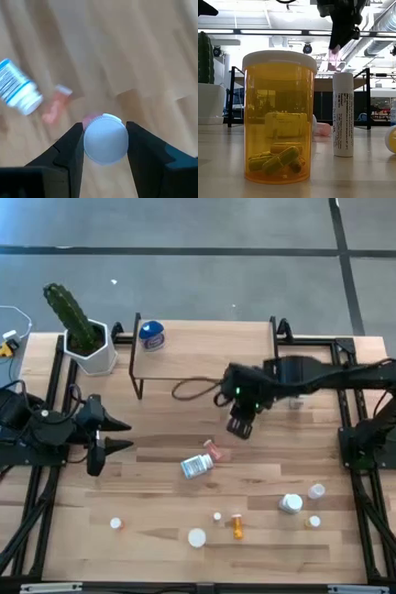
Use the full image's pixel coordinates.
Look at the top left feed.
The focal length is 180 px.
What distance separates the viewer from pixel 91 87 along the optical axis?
0.302 m

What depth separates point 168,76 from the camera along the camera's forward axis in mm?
307

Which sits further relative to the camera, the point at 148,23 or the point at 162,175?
the point at 148,23

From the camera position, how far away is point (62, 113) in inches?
11.71

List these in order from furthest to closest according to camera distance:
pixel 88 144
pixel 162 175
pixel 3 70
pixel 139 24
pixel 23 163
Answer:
pixel 139 24, pixel 23 163, pixel 3 70, pixel 88 144, pixel 162 175

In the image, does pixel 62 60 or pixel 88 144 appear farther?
pixel 62 60

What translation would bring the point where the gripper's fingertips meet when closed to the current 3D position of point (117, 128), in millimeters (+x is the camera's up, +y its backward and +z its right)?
(3, 11, 6)

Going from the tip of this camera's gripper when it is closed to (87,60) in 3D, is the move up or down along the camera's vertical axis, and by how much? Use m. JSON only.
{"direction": "up", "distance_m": 0.084}

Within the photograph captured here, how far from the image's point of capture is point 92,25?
31.0 cm

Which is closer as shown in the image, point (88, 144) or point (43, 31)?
point (88, 144)

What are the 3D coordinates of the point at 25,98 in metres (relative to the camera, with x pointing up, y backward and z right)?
(0.001, -0.261, -0.109)

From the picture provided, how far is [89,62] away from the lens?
1.000ft

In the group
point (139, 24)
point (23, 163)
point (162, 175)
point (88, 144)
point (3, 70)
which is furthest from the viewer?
point (139, 24)

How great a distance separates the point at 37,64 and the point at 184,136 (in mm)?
275

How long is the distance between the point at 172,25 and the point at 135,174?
296 millimetres

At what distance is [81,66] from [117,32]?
0.085 metres

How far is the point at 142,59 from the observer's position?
0.308 meters

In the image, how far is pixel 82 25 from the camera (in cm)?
30.9

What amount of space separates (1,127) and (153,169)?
29.1 cm

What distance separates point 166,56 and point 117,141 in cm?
25.4

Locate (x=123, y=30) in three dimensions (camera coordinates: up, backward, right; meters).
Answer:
(0.118, -0.310, 0.041)

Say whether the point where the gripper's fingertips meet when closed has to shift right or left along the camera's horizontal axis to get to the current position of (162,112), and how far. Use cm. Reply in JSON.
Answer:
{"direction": "right", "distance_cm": 10.0}

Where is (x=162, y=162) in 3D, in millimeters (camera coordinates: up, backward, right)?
(-23, -64, 23)

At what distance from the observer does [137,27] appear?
1.022 feet

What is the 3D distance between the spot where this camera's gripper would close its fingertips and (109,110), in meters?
0.191

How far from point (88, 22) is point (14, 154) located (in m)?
0.259

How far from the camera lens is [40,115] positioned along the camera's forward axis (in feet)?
0.971
